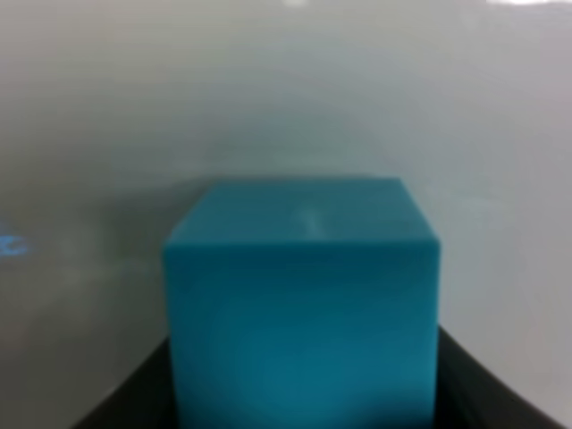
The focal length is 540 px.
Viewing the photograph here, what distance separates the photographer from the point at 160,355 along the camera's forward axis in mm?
114

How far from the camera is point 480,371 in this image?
0.103 meters

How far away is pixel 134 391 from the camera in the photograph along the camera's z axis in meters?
0.099

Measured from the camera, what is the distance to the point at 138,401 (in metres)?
0.099

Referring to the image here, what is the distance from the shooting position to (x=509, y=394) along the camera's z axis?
0.087 metres
